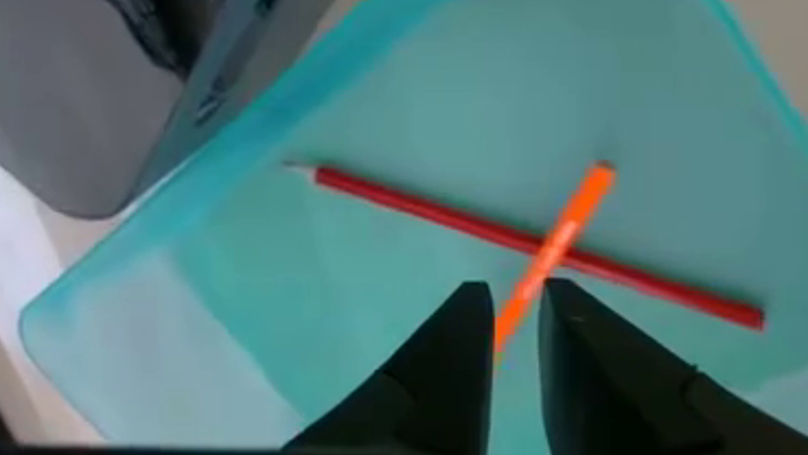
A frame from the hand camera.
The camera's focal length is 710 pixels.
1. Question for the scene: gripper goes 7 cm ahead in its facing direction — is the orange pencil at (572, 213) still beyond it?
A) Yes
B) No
A
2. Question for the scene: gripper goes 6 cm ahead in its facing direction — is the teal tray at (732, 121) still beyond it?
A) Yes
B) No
A
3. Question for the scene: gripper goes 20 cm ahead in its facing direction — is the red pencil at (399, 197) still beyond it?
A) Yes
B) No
B
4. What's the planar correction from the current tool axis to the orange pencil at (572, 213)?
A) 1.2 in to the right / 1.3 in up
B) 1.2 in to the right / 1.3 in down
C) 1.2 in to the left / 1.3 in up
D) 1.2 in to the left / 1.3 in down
B
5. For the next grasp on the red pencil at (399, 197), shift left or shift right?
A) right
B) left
B
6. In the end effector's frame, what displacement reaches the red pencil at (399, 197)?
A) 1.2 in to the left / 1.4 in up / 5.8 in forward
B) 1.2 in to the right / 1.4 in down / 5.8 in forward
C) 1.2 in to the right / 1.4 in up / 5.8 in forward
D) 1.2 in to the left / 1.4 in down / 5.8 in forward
D
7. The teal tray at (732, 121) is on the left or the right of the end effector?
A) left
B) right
B
